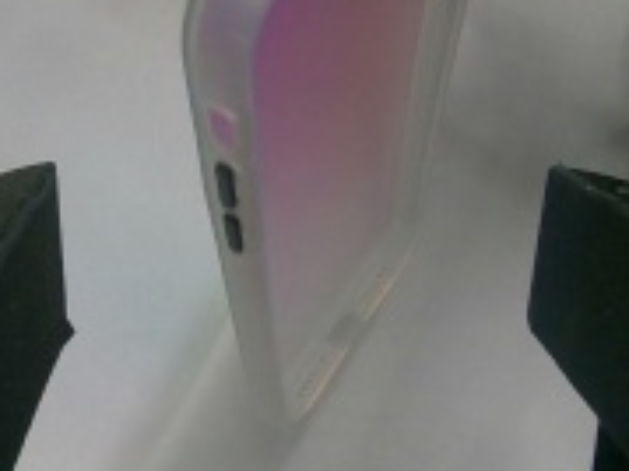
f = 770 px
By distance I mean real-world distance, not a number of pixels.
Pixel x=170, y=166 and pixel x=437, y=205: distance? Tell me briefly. Looks like 11.2 cm.
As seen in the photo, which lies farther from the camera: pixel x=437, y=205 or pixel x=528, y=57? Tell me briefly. It would be pixel x=528, y=57.
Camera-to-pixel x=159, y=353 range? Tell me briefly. It's about 24.3 cm away.
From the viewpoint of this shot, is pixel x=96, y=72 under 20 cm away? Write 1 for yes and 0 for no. 0
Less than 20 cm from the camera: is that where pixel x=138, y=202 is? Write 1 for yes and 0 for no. 0
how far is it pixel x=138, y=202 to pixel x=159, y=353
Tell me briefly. I'd say 5.5 cm.
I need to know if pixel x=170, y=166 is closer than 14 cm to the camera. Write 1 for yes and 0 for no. 0
